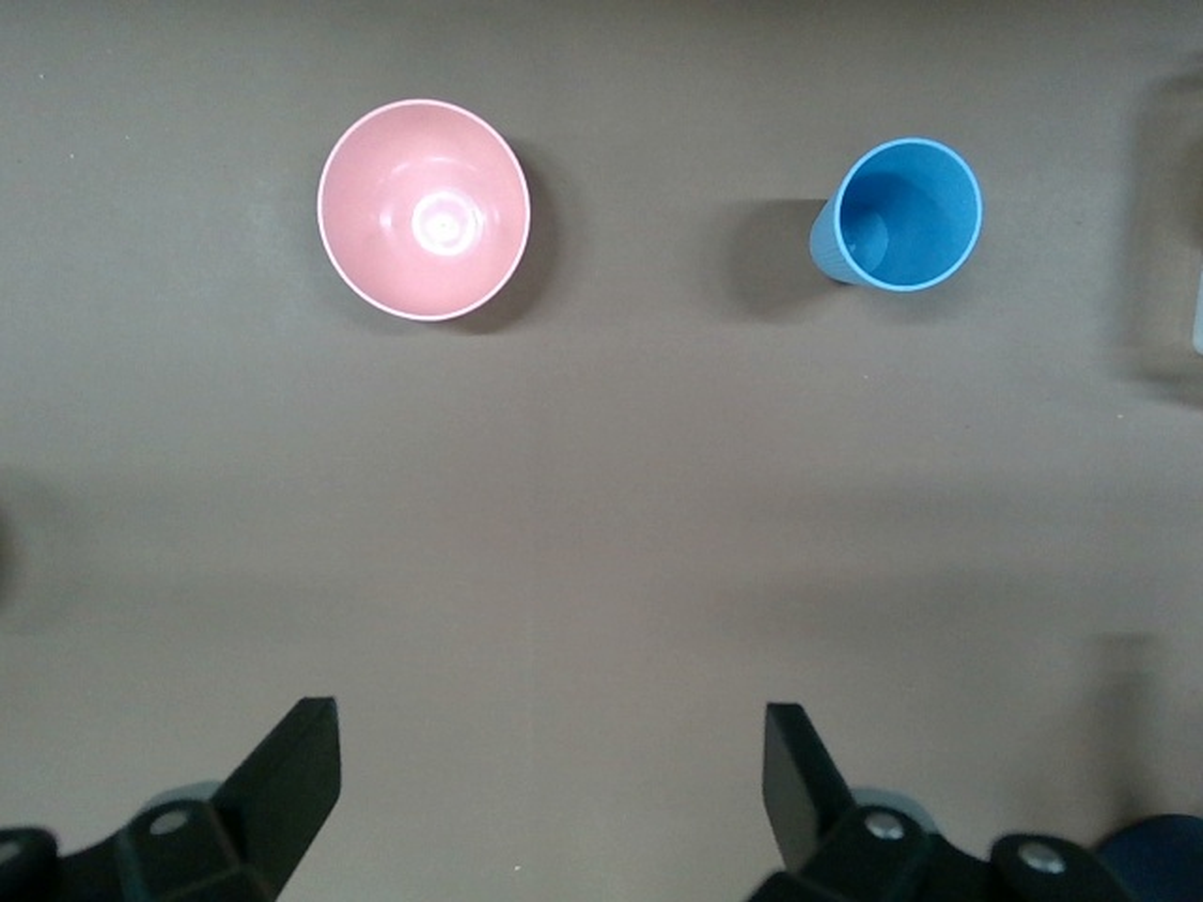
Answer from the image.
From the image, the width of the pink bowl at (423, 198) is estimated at 135 mm.
